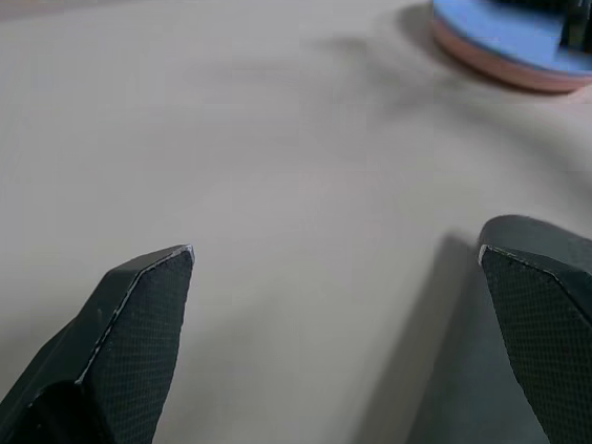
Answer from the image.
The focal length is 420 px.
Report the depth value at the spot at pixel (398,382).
18.0 cm.
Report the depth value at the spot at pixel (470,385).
15.0 cm.
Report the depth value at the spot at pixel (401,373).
18.3 cm.
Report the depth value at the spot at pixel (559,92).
39.8 cm.
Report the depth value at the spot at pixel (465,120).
33.6 cm.
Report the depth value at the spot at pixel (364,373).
18.0 cm.
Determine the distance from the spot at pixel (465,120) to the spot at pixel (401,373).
23.3 cm.
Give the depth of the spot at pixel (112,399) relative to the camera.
6.2 cm.
